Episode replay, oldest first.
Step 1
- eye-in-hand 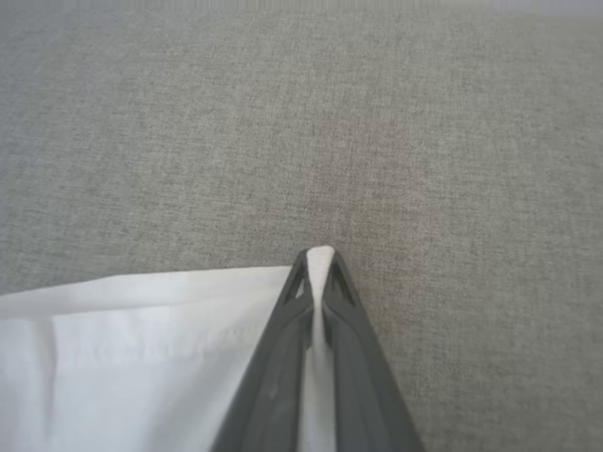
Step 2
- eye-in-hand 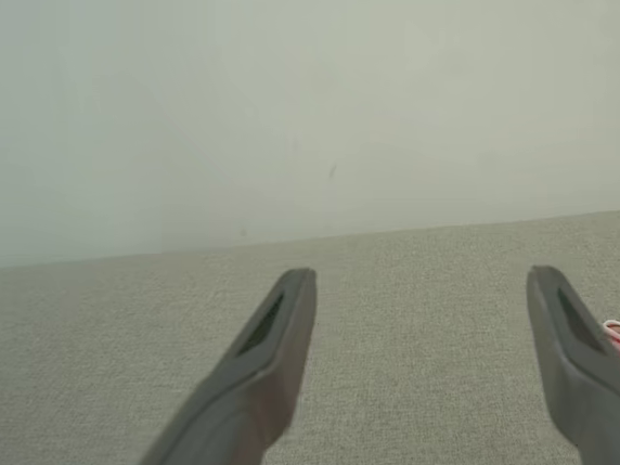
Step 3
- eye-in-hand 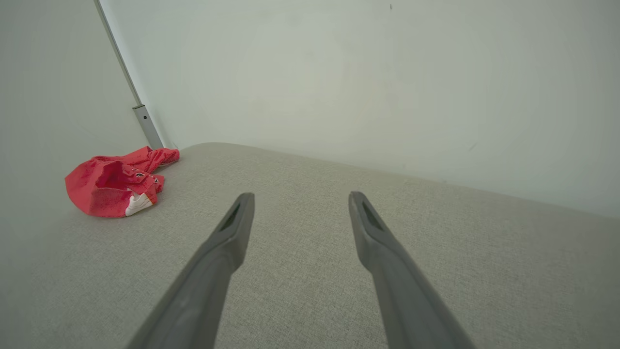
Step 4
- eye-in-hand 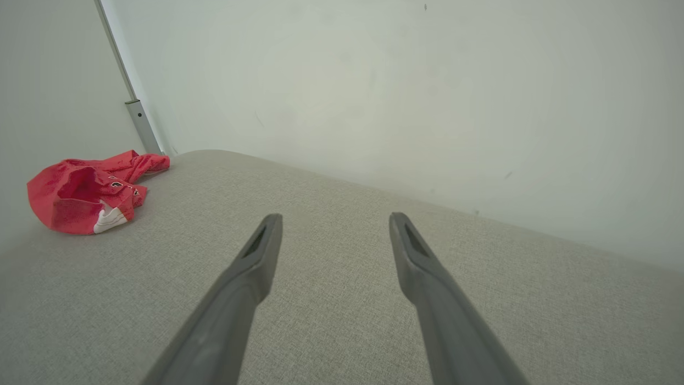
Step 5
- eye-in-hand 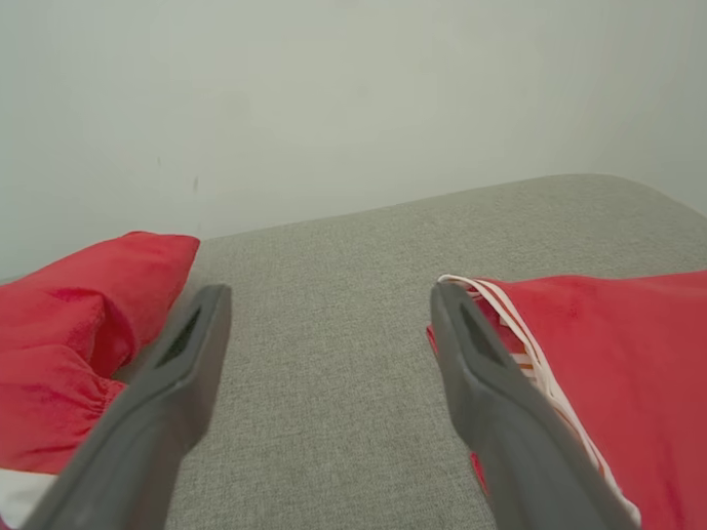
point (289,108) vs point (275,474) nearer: point (275,474)
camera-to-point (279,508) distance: 0.210 metres
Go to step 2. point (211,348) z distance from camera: 0.346 metres
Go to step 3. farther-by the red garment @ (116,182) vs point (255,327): 0.152 metres
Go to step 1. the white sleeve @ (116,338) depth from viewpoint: 0.096 metres
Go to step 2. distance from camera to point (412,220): 0.616 metres
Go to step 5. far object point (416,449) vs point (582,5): point (582,5)
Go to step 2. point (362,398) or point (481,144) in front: point (362,398)
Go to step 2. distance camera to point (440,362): 0.293 metres
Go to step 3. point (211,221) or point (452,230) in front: point (452,230)
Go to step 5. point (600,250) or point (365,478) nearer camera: point (365,478)
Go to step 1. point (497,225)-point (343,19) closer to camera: point (497,225)
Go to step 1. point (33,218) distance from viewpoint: 0.116 metres
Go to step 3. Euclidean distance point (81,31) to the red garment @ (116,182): 0.710 metres
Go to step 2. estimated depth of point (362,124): 0.571 metres
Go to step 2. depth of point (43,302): 0.439 metres
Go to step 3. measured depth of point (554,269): 0.211 metres
